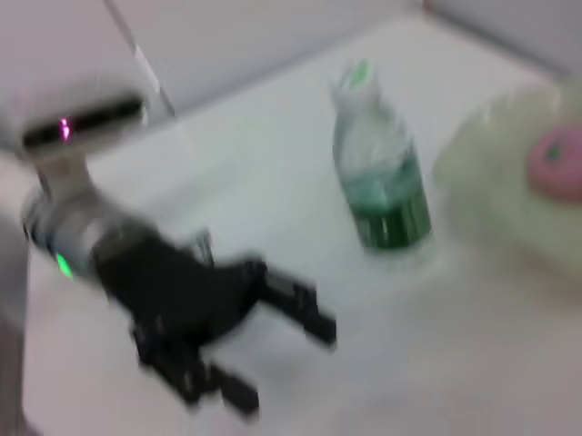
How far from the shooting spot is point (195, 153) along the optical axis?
67.2 centimetres

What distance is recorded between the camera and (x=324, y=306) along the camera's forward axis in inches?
17.22

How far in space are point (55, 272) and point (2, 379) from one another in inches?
32.32

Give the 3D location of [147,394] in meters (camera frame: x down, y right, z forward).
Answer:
(0.135, -0.115, 0.427)

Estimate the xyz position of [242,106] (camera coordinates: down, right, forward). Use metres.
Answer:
(-0.148, -0.072, 0.722)

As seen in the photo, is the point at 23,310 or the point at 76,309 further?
the point at 23,310

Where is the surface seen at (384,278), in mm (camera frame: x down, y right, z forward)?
(47, 69, 440)

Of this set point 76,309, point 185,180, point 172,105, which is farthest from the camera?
point 172,105

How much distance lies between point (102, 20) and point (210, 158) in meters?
0.231

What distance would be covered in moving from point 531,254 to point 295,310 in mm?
209

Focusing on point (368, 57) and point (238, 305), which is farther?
point (368, 57)

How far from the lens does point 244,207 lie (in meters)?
0.563

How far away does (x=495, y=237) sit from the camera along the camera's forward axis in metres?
0.437

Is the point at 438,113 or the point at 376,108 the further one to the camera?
the point at 438,113

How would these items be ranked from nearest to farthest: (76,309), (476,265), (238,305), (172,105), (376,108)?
(238,305)
(376,108)
(476,265)
(76,309)
(172,105)

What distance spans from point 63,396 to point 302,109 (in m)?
0.405

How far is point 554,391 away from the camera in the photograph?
336 millimetres

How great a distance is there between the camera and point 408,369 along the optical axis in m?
0.376

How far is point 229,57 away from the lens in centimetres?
78.3

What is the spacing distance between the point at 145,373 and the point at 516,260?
0.988 ft

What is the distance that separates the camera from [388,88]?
25.42 inches

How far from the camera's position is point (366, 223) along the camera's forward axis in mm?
408

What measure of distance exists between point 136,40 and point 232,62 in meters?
0.133
